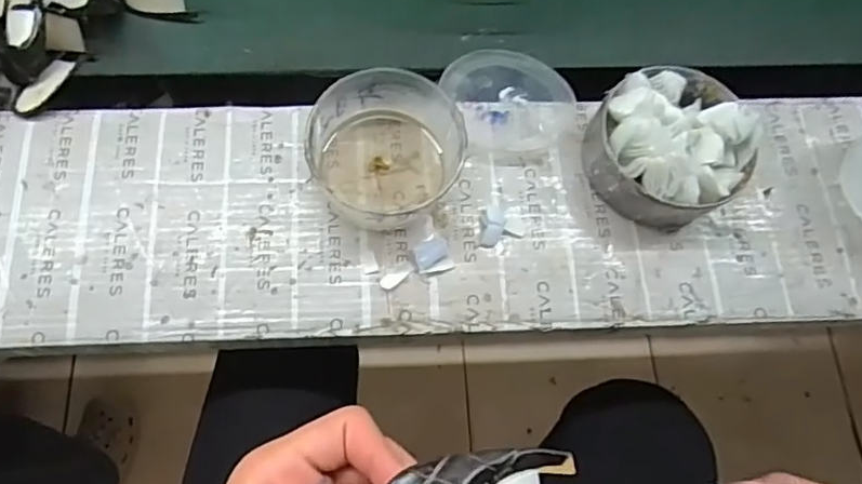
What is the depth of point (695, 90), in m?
0.44
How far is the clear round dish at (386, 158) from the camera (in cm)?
47.8
